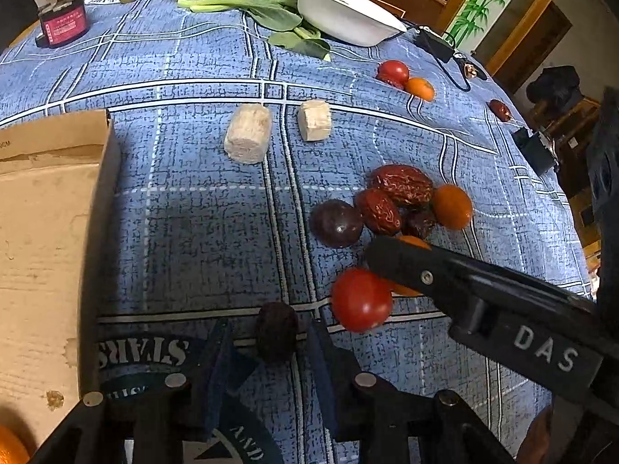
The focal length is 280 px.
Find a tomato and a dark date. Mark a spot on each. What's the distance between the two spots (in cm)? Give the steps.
Tomato: at (361, 299), depth: about 12.2 cm
Dark date: at (276, 337), depth: about 11.9 cm
Difference in the image plane: about 4.2 cm
Depth difference = 12.2 - 11.9 = 0.3 cm
Total distance = sqrt(difference in the image plane^2 + depth difference^2) = sqrt(4.2^2 + 0.3^2) = 4.2 cm
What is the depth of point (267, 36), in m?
0.23
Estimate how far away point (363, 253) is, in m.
0.15
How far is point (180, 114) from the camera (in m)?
0.16
